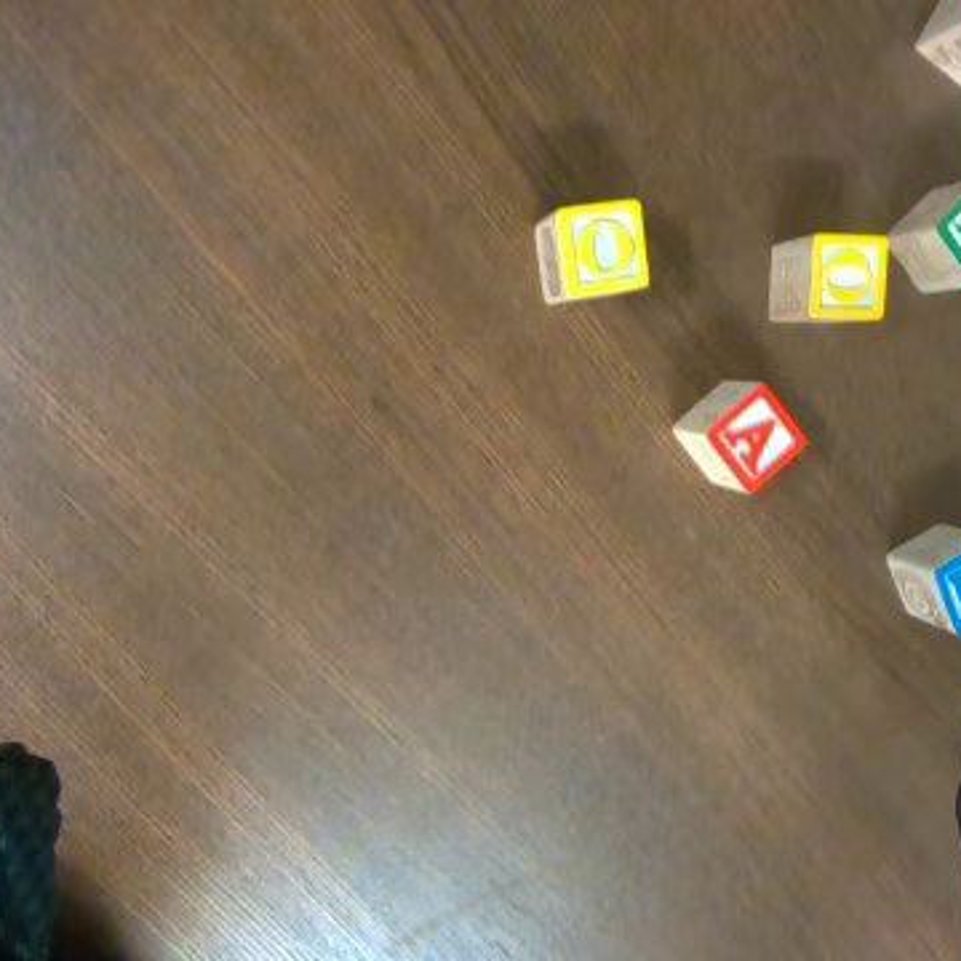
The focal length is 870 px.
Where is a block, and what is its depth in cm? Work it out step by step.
Location: (738, 431)
Edges: (706, 399), (775, 473)
Size in pixels = √((775 − 706)² + (473 − 399)²) = 101 px
Real size ≈ 3.7 cm
Depth = focal length × real size / size in pixels = 870 × 3.7 / 101 = 31.9 cm
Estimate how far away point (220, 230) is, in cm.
30.2
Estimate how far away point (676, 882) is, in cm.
36.7
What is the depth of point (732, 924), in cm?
37.4
